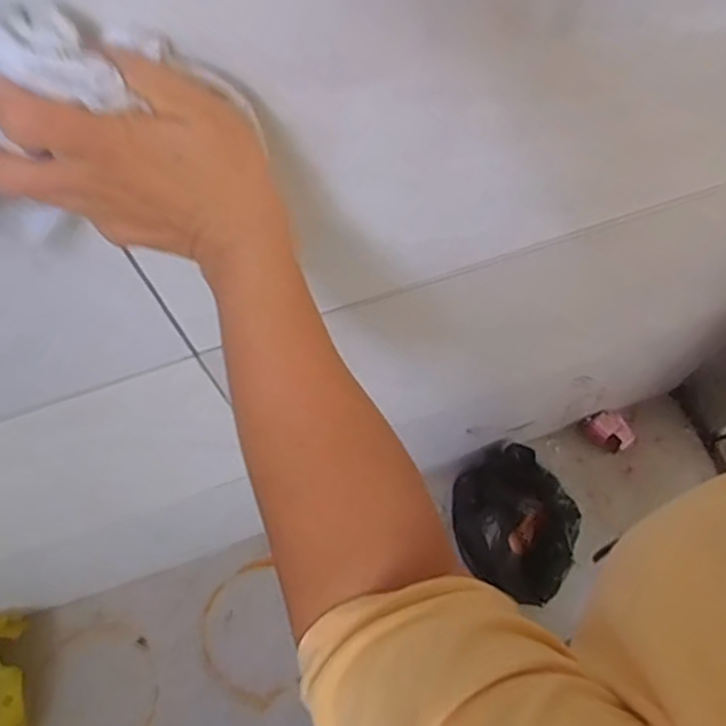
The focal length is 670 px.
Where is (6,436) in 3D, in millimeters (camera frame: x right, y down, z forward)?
(-352, 73, 659)

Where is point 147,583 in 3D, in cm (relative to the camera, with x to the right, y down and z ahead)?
(-42.8, 43.7, 132.6)

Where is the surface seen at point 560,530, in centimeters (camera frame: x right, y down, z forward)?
(35.2, 29.9, 119.2)

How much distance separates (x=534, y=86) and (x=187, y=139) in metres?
0.241

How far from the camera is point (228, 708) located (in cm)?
127.6

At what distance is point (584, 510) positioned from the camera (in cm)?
131.4

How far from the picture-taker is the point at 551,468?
1.348 m

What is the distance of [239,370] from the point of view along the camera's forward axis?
1.046 ft

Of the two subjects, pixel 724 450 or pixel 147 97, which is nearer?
pixel 147 97

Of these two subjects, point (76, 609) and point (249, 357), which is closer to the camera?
point (249, 357)

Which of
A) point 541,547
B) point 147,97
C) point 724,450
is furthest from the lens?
point 724,450

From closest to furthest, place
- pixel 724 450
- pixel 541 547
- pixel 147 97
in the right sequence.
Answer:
1. pixel 147 97
2. pixel 541 547
3. pixel 724 450

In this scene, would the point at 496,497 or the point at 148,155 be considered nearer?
the point at 148,155

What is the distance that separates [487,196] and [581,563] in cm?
93.5

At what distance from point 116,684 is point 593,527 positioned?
939 millimetres

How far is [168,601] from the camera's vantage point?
1.331 m

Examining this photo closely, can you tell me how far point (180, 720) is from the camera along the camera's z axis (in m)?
1.221

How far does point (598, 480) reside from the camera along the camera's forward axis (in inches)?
52.34

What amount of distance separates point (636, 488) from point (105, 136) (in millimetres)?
1265

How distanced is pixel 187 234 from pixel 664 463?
1243mm

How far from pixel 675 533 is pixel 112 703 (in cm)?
107.3

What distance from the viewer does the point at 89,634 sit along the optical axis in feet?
4.042

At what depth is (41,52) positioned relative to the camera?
10.57 inches
